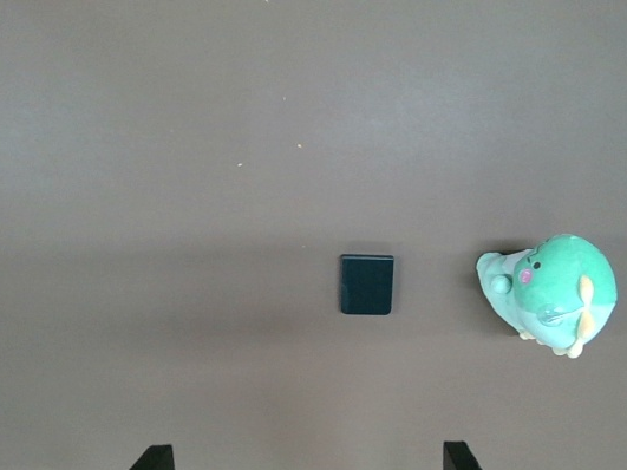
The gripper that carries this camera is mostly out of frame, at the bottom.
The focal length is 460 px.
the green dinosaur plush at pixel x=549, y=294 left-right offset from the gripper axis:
23.2 cm right
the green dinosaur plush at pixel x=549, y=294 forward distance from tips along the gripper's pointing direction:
30.9 cm
